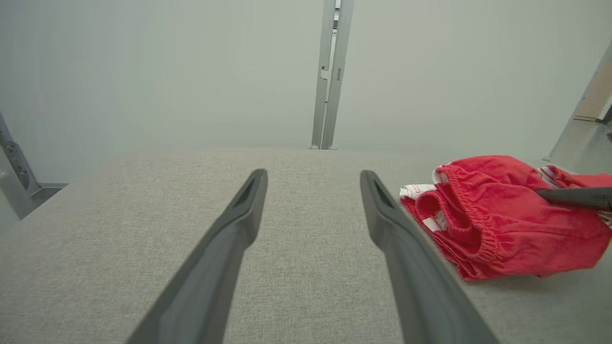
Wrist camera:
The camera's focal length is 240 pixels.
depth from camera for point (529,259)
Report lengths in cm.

22

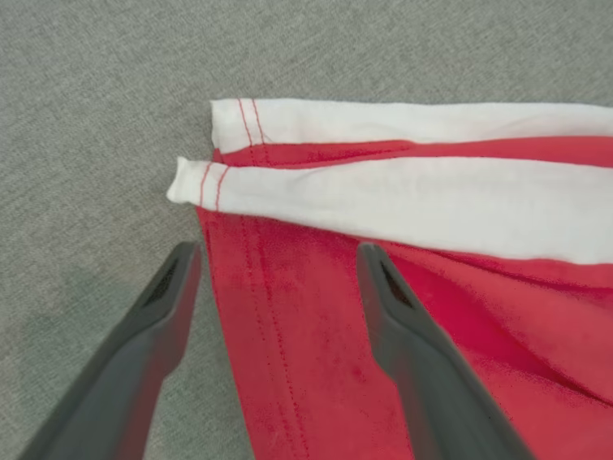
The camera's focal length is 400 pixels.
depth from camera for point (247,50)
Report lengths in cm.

17

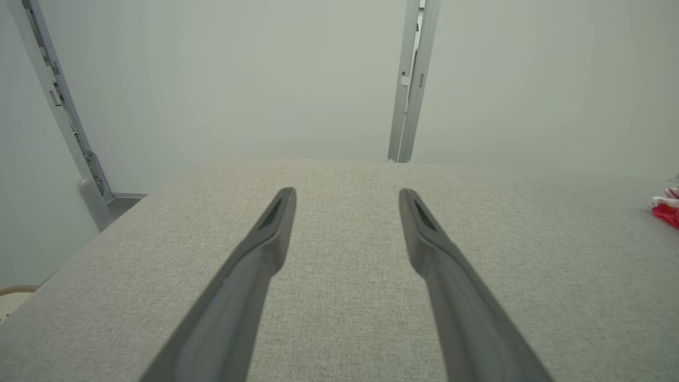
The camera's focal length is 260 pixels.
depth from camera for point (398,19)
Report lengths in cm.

65

